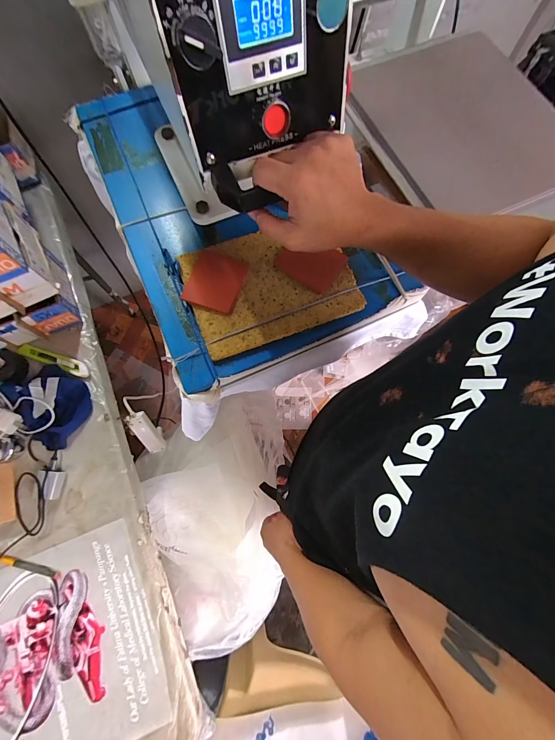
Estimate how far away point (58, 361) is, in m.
0.61
